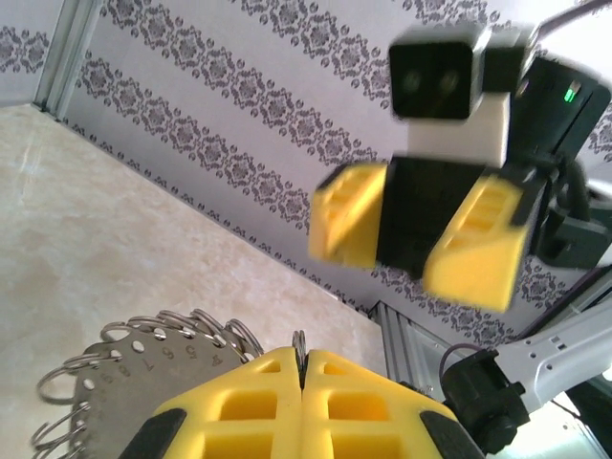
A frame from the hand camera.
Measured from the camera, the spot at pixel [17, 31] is 55 centimetres away.
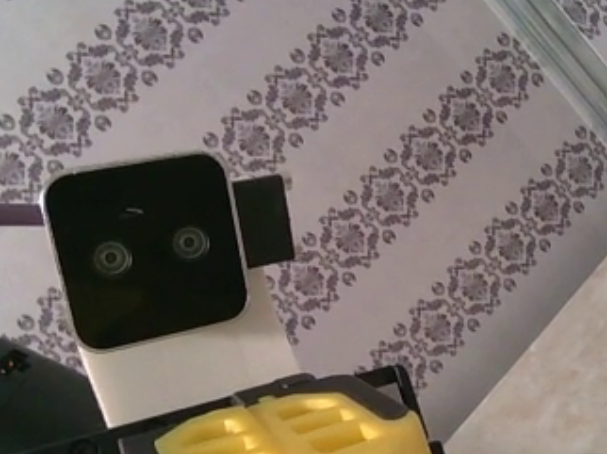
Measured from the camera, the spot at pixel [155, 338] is 18 centimetres away.
